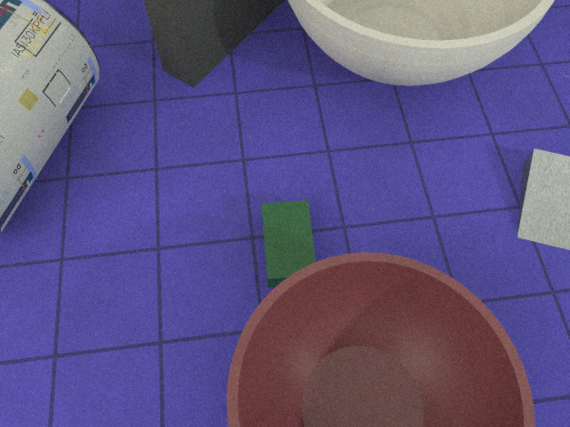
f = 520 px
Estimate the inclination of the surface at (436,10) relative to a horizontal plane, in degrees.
41°
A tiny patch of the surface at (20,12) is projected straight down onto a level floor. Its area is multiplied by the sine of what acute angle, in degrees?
65°
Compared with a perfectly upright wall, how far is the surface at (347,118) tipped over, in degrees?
90°
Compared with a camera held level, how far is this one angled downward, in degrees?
63°
